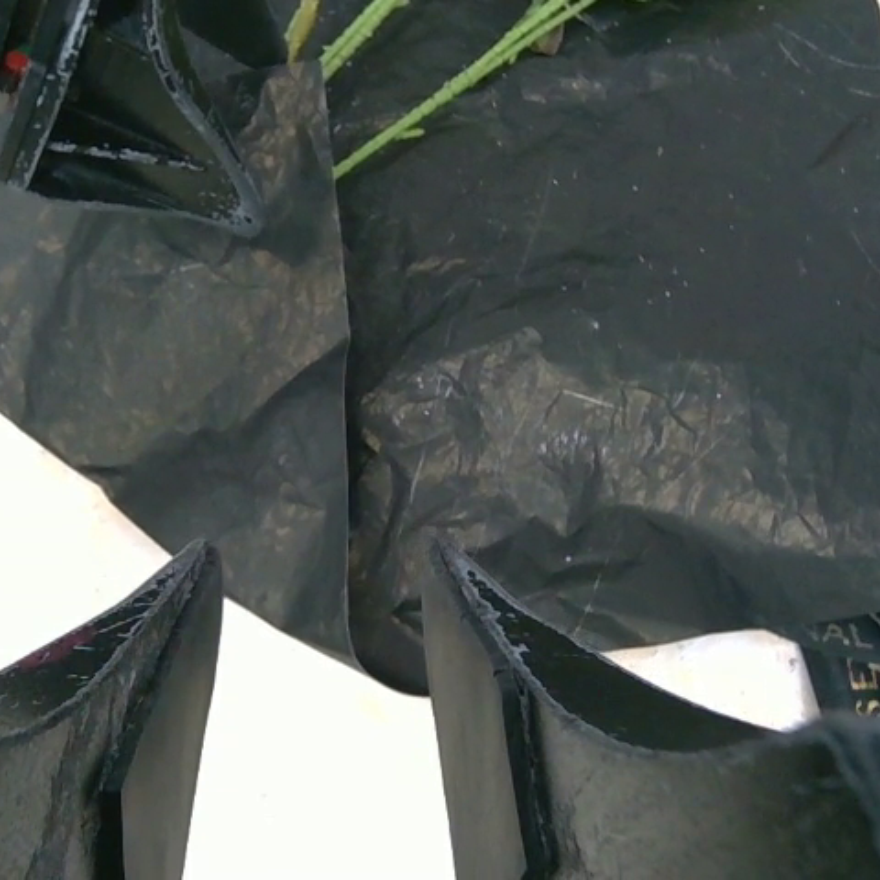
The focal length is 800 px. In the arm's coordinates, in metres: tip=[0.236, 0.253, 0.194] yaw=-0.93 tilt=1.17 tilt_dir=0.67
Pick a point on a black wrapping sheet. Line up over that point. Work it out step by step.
Black wrapping sheet: at (726, 389)
Spot straight below the gripper: (354, 626)
Error right in the picture: about 0.153 m
Error up in the picture: about 0.093 m
Picture right, in the arm's axes = (cos(yaw), sin(yaw)) = (cos(-0.93), sin(-0.93)) = (0.598, -0.802)
Picture up, in the arm's axes = (-sin(yaw), cos(yaw)) = (0.802, 0.598)
Move = error right * picture right + error up * picture up = 0.153 * (0.598, -0.802) + 0.093 * (0.802, 0.598) = (0.166, -0.067) m
Target = tip + move = (0.236, 0.253) + (0.166, -0.067) = (0.402, 0.186) m
Length of the move = sqrt(0.166^2 + (-0.067)^2) = 0.179 m
Lined up before moving (within 0.02 m)? 0.179 >= 0.02, so no
